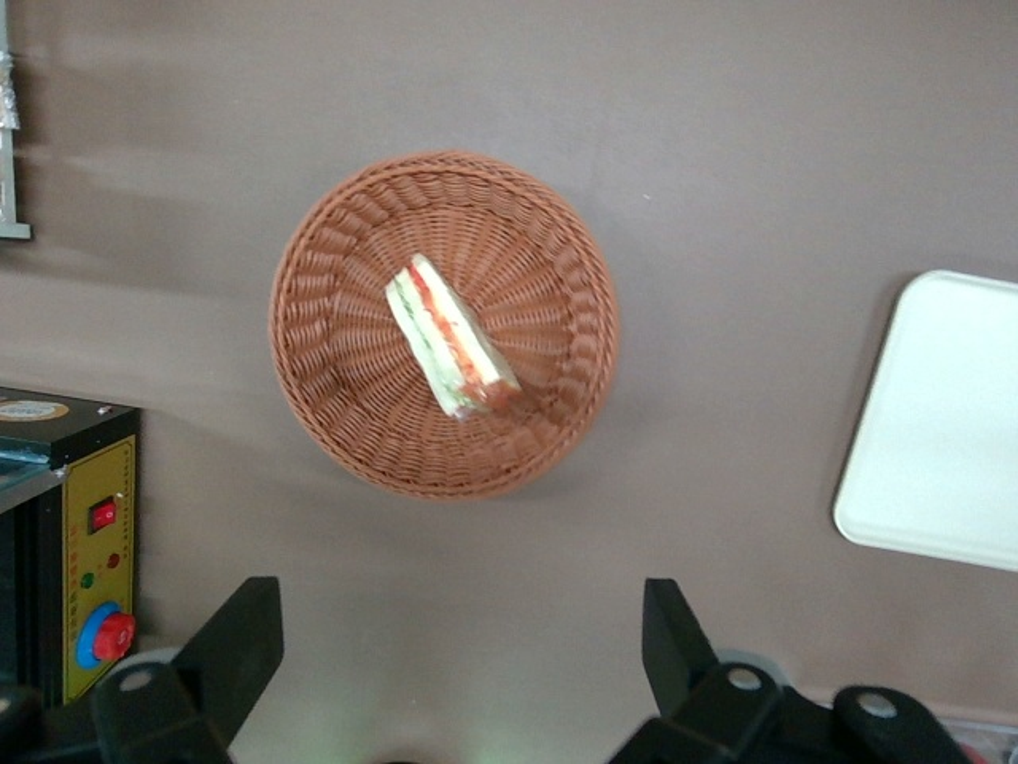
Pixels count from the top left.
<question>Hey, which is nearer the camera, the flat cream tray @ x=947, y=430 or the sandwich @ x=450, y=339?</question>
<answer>the sandwich</answer>
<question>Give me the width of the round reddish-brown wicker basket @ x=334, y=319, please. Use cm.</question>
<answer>29.1 cm</answer>
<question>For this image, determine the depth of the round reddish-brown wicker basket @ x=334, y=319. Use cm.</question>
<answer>55.8 cm</answer>
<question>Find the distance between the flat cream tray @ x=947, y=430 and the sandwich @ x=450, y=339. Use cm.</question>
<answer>47.7 cm</answer>
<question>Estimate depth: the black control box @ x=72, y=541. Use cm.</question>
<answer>51.0 cm</answer>
